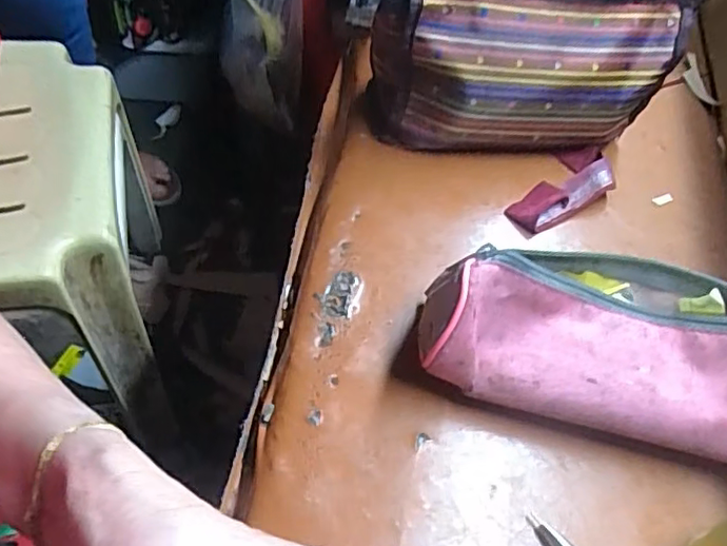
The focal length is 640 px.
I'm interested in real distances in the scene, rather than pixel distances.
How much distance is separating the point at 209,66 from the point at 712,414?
118.1 centimetres

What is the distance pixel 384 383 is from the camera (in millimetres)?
367

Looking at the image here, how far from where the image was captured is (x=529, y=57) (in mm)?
433

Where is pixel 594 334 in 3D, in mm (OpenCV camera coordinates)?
(129, 35, 353)

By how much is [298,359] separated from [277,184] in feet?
2.787

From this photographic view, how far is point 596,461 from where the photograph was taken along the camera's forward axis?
1.169 ft

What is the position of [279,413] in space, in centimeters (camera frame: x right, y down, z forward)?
(-4.7, 8.0, 35.4)

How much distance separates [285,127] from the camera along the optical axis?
1.102m

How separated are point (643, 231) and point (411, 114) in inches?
7.41

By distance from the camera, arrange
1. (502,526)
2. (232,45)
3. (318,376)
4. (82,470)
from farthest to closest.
(232,45)
(318,376)
(502,526)
(82,470)

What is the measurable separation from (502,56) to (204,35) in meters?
0.960

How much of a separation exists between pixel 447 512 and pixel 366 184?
0.235 metres

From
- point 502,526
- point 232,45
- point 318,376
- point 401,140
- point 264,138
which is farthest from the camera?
point 264,138

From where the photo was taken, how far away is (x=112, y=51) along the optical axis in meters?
1.257

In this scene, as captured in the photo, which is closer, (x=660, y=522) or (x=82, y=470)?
(x=82, y=470)

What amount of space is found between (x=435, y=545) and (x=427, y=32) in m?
0.310

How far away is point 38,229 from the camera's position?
650 millimetres

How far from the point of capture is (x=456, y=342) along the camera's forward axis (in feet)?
1.079

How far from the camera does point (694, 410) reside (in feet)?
1.092

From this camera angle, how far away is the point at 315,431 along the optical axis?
34.4 cm

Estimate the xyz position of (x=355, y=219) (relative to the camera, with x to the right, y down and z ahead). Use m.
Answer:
(-0.005, -0.036, 0.440)

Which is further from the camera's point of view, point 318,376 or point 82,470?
point 318,376

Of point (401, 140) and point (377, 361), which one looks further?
point (401, 140)
